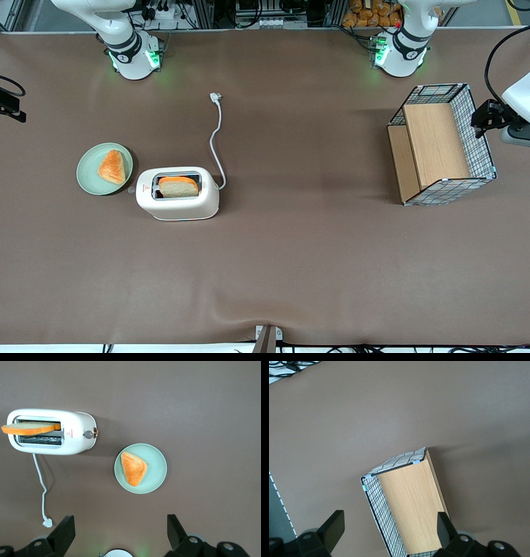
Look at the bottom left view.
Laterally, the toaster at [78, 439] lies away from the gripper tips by 5.8 in left.
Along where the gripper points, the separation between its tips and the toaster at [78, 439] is 11.9 in.
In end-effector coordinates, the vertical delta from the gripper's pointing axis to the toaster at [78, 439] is 2.9 in up.
